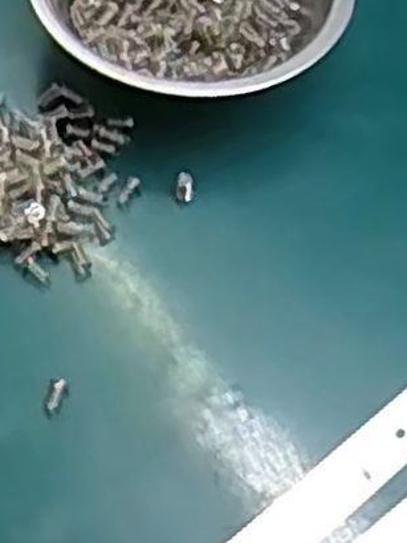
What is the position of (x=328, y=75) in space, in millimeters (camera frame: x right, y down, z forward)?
(54, -85, 411)

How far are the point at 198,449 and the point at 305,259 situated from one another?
0.09m

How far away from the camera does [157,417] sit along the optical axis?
32.3cm

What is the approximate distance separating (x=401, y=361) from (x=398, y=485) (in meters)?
0.04

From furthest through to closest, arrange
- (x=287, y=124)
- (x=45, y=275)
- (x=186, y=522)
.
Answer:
(x=287, y=124)
(x=45, y=275)
(x=186, y=522)

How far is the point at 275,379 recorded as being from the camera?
1.094 ft

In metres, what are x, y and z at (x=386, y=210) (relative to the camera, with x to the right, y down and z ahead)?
(0.070, -0.024, 0.376)

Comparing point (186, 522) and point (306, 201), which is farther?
point (306, 201)

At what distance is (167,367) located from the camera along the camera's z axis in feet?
1.09

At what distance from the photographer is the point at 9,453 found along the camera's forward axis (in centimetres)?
31.3

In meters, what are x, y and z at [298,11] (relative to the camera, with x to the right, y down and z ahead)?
(0.040, -0.109, 0.396)

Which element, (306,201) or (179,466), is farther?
(306,201)

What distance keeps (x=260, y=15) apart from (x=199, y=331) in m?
0.14

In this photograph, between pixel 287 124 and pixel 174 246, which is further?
pixel 287 124

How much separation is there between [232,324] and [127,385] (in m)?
0.04

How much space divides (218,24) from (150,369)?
0.482ft

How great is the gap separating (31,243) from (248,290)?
0.08 meters

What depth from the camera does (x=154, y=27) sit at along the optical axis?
386mm

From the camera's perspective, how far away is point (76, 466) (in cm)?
31.3

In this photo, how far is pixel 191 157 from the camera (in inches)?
14.84

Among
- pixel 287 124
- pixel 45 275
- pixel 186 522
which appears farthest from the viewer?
pixel 287 124

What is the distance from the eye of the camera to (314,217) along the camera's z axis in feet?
1.22

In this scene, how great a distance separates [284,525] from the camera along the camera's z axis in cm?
30.7
